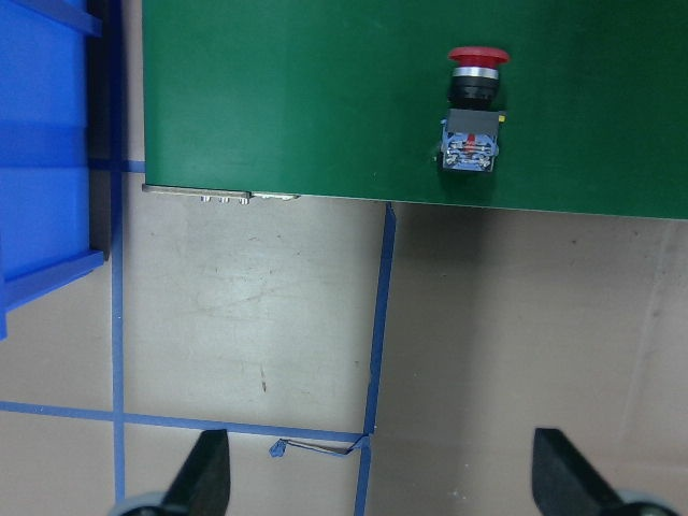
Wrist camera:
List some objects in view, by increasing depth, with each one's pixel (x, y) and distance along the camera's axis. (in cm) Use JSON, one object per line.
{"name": "red emergency stop button", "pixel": [473, 56], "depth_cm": 32.9}
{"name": "green board", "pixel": [339, 98], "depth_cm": 34.8}
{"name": "blue plastic bin", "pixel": [44, 200], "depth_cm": 36.8}

